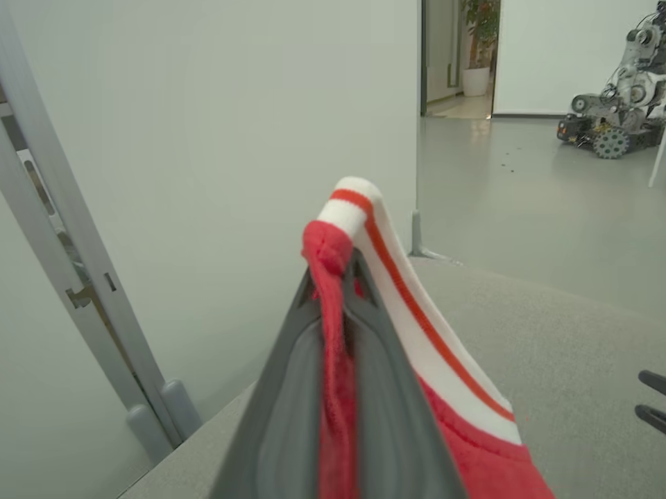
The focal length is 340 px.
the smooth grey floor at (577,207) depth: 1.75 m
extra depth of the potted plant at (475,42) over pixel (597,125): 1.92 m
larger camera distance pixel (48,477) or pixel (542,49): pixel (542,49)
